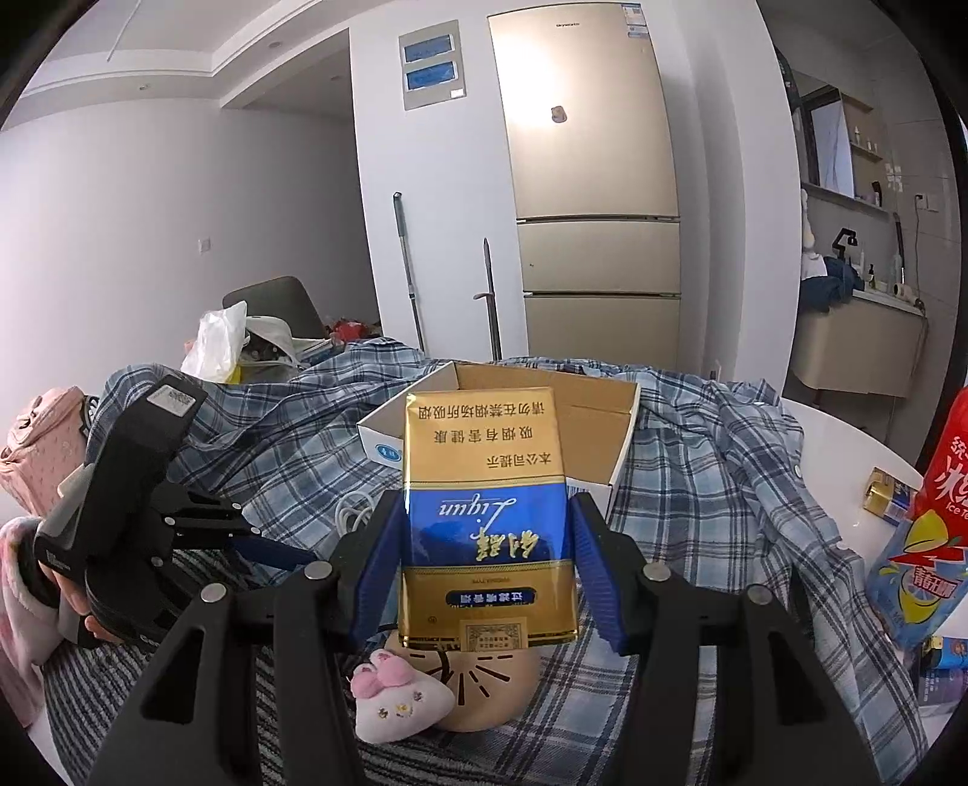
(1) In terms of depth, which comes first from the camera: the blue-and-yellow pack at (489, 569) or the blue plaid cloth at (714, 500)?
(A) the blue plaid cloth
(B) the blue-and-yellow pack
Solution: B
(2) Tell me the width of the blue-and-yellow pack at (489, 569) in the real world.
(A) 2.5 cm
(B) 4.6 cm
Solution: B
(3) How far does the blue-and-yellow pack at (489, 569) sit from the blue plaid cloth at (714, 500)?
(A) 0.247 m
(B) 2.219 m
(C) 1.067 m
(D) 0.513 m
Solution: A
